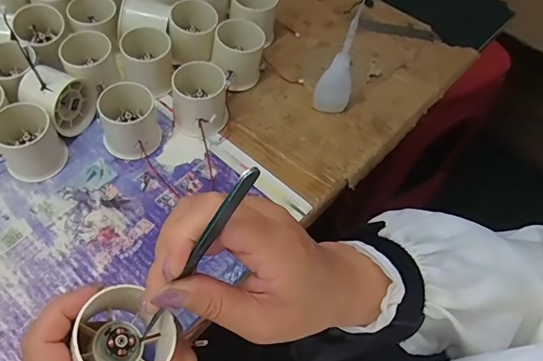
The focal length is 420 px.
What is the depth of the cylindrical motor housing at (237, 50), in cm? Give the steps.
Edges: (236, 18), (236, 92)
Actual span ≈ 7.8 cm
Apparent span = 92 - 18 = 74 px
Distance = focal length · actual span / apparent span = 420 · 7.8 / 74 = 44.3 cm
